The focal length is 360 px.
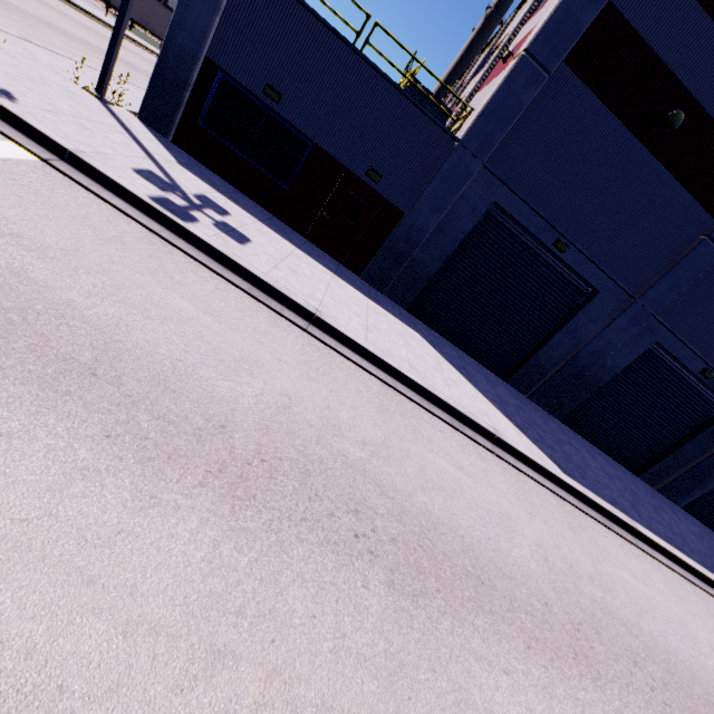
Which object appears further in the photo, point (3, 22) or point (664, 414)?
point (664, 414)

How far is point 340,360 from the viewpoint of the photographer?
691 centimetres

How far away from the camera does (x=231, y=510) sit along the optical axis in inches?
125

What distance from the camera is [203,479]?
3.25 m

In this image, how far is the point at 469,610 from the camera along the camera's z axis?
4.00 metres

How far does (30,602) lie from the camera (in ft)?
6.64

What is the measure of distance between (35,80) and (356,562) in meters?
11.3

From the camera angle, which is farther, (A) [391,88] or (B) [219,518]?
(A) [391,88]

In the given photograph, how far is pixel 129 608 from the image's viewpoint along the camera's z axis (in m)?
2.26

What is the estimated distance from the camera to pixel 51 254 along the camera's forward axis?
4281 millimetres

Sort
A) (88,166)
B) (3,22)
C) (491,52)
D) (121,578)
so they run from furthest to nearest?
1. (491,52)
2. (3,22)
3. (88,166)
4. (121,578)

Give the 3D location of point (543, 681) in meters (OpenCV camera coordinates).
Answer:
(2.03, 3.52, 3.88)

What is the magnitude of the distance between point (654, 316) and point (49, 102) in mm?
17615

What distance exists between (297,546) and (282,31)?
12273 millimetres

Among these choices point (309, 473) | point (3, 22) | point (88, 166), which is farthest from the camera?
point (3, 22)

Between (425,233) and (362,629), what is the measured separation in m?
10.7

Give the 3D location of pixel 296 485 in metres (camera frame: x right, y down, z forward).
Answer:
(-0.66, 1.39, 3.86)

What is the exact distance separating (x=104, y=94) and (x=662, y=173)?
52.4 ft

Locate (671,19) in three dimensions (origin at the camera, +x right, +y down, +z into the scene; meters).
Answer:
(8.04, -8.64, 9.14)

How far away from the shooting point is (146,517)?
2.73m

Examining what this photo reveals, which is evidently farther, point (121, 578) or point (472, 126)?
point (472, 126)

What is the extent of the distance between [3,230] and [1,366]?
226 cm

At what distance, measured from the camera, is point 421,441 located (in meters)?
6.40
